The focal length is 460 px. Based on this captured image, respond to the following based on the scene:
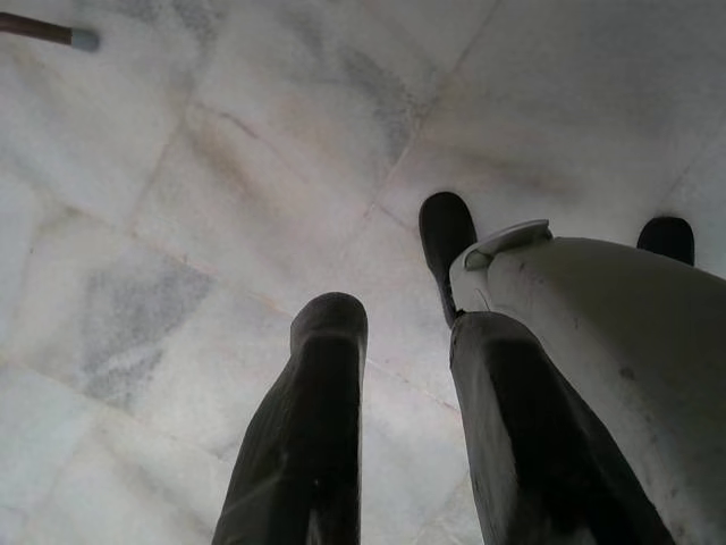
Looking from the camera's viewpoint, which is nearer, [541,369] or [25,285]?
[541,369]

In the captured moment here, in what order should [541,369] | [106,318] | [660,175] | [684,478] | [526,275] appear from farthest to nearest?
[106,318]
[660,175]
[526,275]
[684,478]
[541,369]

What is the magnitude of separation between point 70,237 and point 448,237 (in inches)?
21.08

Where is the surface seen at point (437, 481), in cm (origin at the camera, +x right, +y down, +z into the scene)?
(10.3, 31.2, 67.8)

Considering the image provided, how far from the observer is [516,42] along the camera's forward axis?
22.54 inches

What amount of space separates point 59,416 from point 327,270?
1.577 ft

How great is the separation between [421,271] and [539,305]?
45.7cm

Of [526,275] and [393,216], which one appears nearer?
[526,275]

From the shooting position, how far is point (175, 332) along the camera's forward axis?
67.1cm

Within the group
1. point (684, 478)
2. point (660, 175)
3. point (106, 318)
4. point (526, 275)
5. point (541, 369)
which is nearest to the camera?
point (541, 369)

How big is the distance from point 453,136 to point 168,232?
16.25 inches

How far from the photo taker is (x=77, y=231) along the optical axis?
0.66 metres

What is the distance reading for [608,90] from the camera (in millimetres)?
574

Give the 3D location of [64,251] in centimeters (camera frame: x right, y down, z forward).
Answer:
(-44.0, -2.8, 66.3)

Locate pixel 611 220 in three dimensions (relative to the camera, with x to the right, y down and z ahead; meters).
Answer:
(0.320, -0.066, 0.599)

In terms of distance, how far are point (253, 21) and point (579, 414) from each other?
0.65m

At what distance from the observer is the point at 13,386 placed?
70.3cm

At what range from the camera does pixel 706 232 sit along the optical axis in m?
0.59

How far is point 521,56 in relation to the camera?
0.57 meters

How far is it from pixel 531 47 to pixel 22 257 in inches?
30.00

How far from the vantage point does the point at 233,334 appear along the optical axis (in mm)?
665

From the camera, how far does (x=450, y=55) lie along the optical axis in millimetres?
581

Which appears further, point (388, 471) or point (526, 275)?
point (388, 471)
